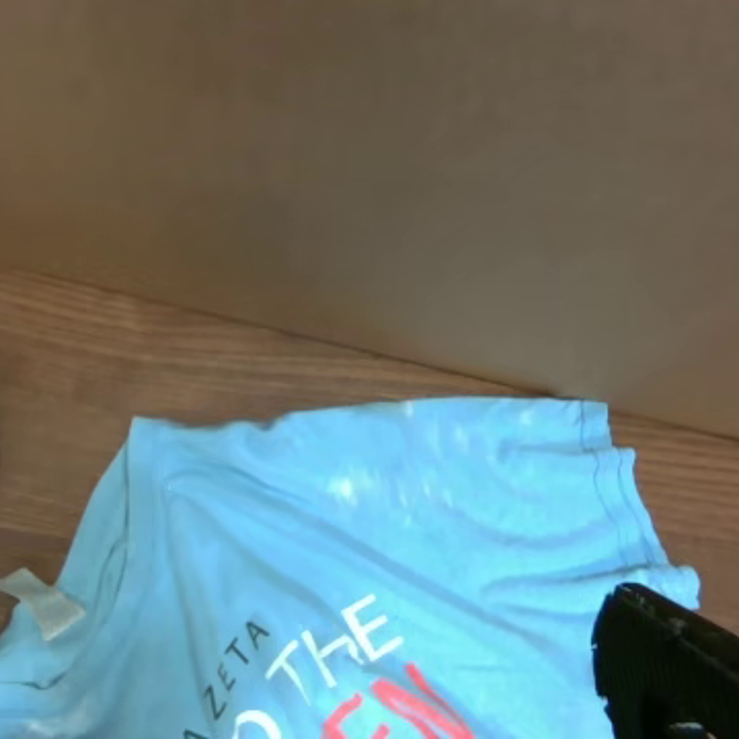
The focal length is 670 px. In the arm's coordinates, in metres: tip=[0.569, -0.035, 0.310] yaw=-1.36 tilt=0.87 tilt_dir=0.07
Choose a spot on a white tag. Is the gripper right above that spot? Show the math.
White tag: pixel (52, 606)
Spot straight below the gripper: (197, 639)
Offset right in the image ≈ -0.081 m
Offset up in the image ≈ 0.016 m
Image right, in the arm's axes = (cos(yaw), sin(yaw)) = (cos(-1.36), sin(-1.36)) = (0.209, -0.978)
Image up, in the arm's axes = (-sin(yaw), cos(yaw)) = (0.978, 0.209)
Move = offset right × image right + offset up × image up = -0.081 × (0.209, -0.978) + 0.016 × (0.978, 0.209) = (-0.001, 0.083) m
Target = tip + move = (0.569, -0.035) + (-0.001, 0.083) = (0.568, 0.048) m
Distance to move = √((-0.001)² + 0.083²) = 0.083 m
Lined up (within 0.02 m)? 0.083 ≥ 0.02, so no
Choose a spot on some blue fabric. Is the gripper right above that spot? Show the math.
Blue fabric: pixel (345, 565)
Spot straight below the gripper: (197, 639)
Offset right in the image ≈ 0.088 m
Offset up in the image ≈ 0.043 m
Image right, in the arm's axes = (cos(yaw), sin(yaw)) = (cos(-1.36), sin(-1.36)) = (0.209, -0.978)
Image up, in the arm's axes = (-sin(yaw), cos(yaw)) = (0.978, 0.209)
Move = offset right × image right + offset up × image up = 0.088 × (0.209, -0.978) + 0.043 × (0.978, 0.209) = (0.060, -0.077) m
Target = tip + move = (0.569, -0.035) + (0.060, -0.077) = (0.629, -0.112) m
Distance to move = √(0.060² + (-0.077)²) = 0.098 m
Lined up (within 0.02 m)? 0.098 ≥ 0.02, so no
